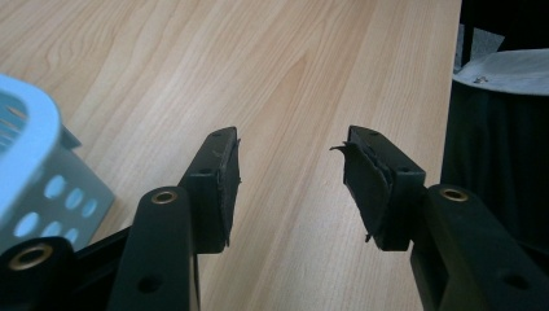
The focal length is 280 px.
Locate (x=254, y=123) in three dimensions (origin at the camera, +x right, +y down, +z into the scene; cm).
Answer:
(-1.4, -2.2, 19.2)

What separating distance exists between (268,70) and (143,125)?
9.8cm

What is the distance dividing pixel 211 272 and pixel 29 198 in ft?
0.290

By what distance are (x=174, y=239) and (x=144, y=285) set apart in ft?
0.036

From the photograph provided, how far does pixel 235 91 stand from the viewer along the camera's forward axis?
7.94 inches

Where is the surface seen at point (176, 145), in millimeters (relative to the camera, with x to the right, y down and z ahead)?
(-62, -6, 178)

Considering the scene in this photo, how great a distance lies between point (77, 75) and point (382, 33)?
24.8cm

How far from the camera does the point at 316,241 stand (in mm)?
164

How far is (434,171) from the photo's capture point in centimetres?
19.7

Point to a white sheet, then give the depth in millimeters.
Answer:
(505, 64), 285 millimeters

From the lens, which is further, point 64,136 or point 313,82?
point 313,82

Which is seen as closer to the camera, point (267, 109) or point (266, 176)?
point (266, 176)

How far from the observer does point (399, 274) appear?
0.535 ft

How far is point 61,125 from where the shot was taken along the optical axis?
8.8cm

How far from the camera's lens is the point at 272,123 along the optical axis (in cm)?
19.5

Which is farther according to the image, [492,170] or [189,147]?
[492,170]

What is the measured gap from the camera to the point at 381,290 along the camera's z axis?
0.517 ft

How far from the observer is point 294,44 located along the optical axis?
0.230 meters
